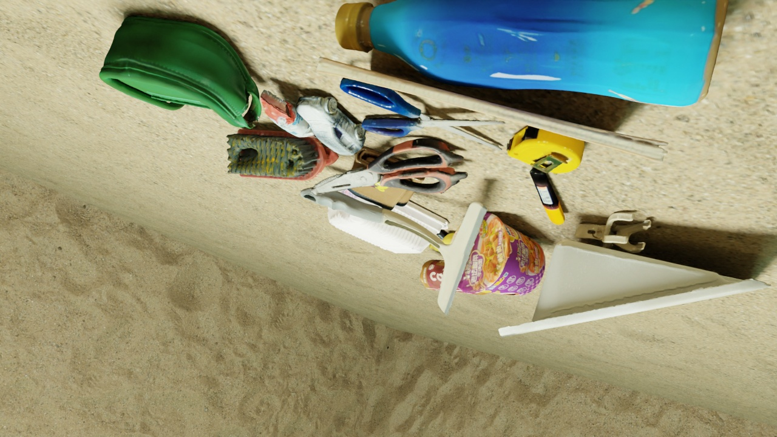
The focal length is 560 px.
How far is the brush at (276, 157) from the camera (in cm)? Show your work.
Edge pixels: (227, 150), (338, 157)
Physical size across the line of sight ≈ 14.0 cm
Size in the image = √((338 - 227)² + (157 - 150)²) = 111 px
Depth = focal length · physical size / size in the image = 560 · 14.0 / 111 = 70.6 cm
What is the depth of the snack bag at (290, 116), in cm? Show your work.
Edge pixels: (260, 93), (313, 136)
Physical size across the line of sight ≈ 7.3 cm
Size in the image = √((313 - 260)² + (136 - 93)²) = 68 px
Depth = focal length · physical size / size in the image = 560 · 7.3 / 68 = 60.1 cm
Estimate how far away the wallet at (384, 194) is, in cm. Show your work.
Edge pixels: (359, 151), (405, 205)
Physical size across the line of sight ≈ 9.1 cm
Size in the image = √((405 - 359)² + (205 - 151)²) = 71 px
Depth = focal length · physical size / size in the image = 560 · 9.1 / 71 = 71.8 cm
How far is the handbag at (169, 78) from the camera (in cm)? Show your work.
Edge pixels: (101, 68), (260, 108)
Physical size across the line of sight ≈ 16.1 cm
Size in the image = √((260 - 101)² + (108 - 68)²) = 164 px
Depth = focal length · physical size / size in the image = 560 · 16.1 / 164 = 55.0 cm
